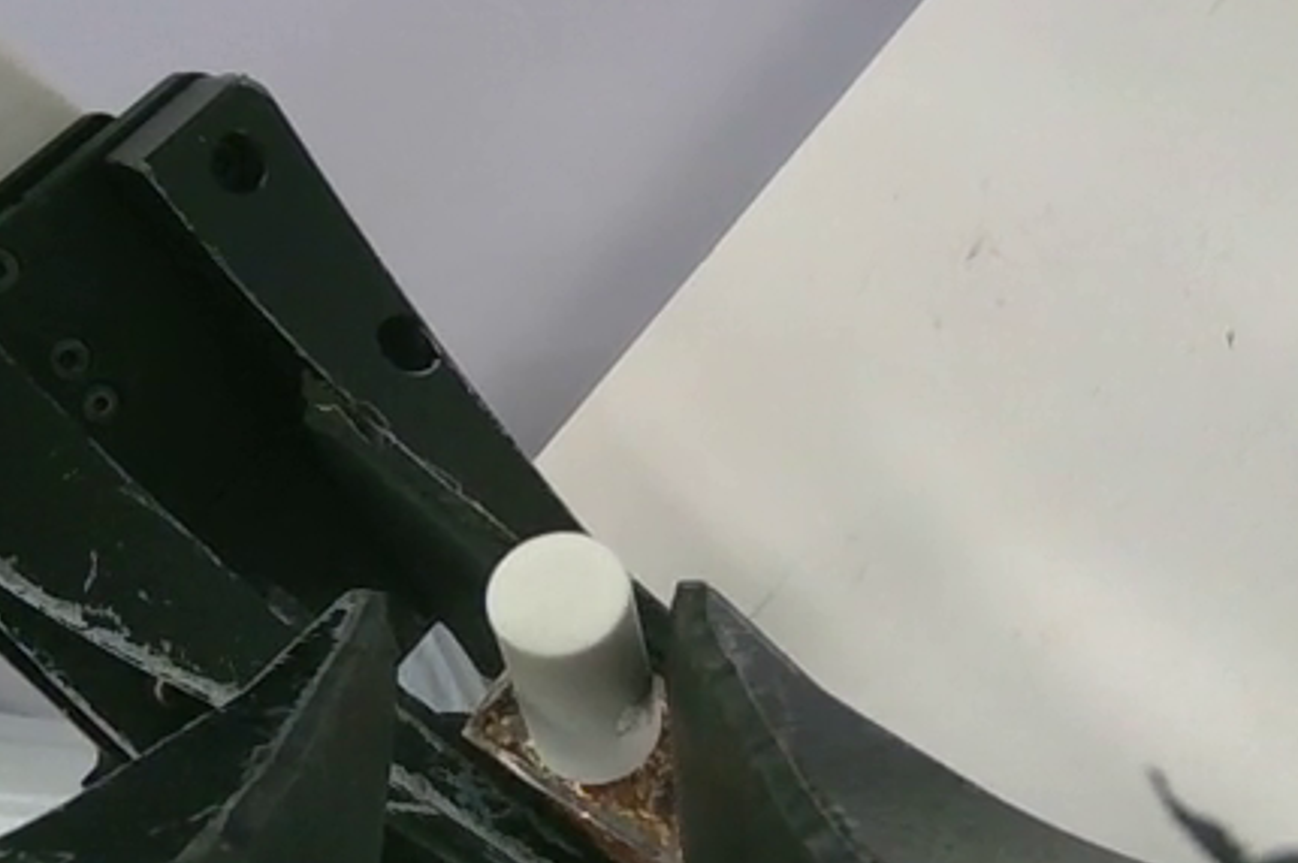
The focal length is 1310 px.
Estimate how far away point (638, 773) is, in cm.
15.5
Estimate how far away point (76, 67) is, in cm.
62.0
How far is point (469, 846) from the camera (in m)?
0.166
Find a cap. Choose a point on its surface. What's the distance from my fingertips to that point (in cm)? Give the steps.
Where the fingertips would meet: pixel (530, 616), depth ≈ 14.9 cm
Cap: pixel (575, 632), depth ≈ 13.3 cm
Forward = object depth - fingertip depth = 13.3 - 14.9 = -1.6 cm
Right of the fingertips ≈ 0.5 cm
Down from the fingertips ≈ 0.0 cm
Total distance = sqrt(forward^2 + right^2 + down^2) = sqrt((-1.6)^2 + 0.5^2 + 0.0^2) = 1.7 cm
